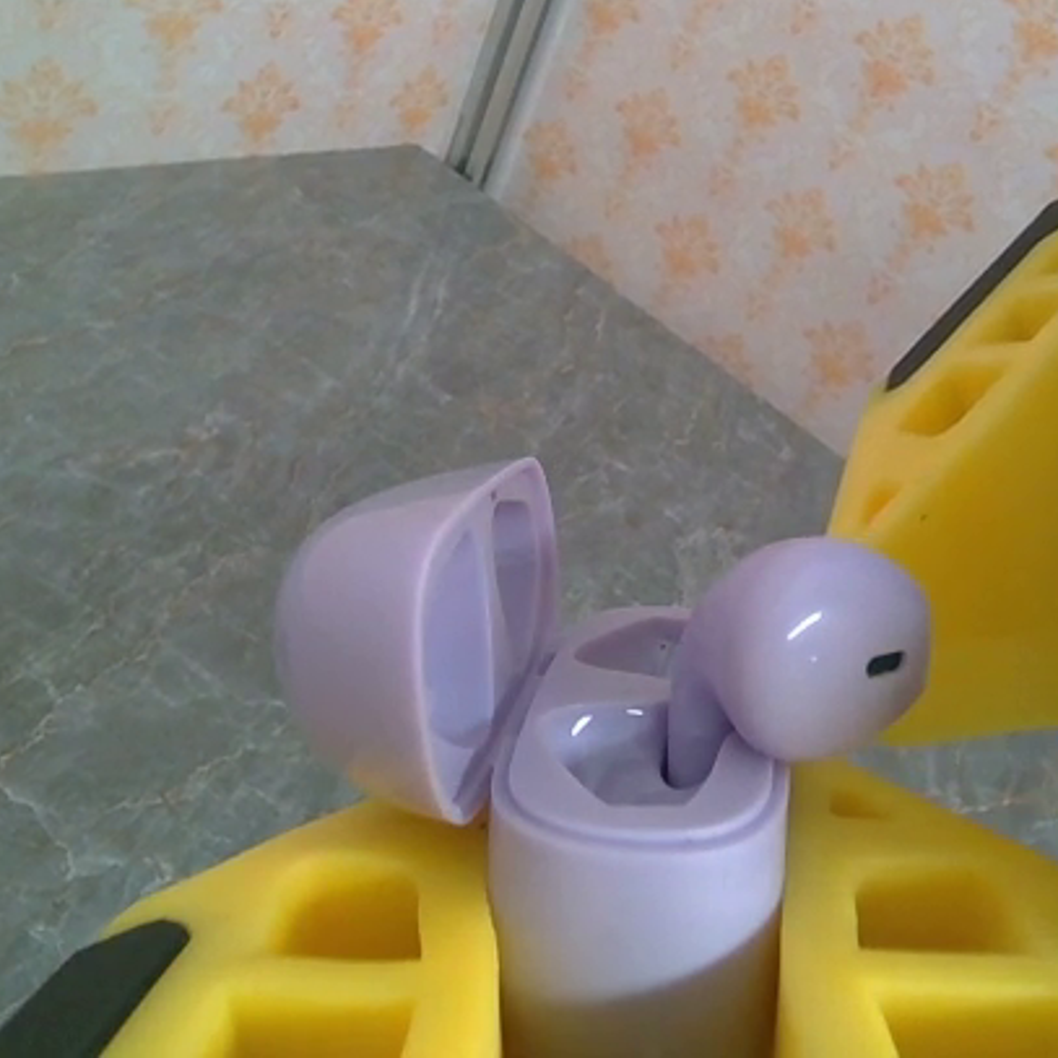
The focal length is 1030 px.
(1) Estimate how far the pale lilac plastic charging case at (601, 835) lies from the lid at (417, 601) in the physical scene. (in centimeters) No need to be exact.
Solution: Around 2 cm.
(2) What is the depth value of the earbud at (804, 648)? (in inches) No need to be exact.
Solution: Around 3 in.
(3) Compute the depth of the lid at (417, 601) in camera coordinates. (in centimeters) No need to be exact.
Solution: Around 6 cm.
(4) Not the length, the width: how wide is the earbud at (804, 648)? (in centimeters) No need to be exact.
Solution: Around 2 cm.
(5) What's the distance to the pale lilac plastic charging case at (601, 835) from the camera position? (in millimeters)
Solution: Around 61 mm.
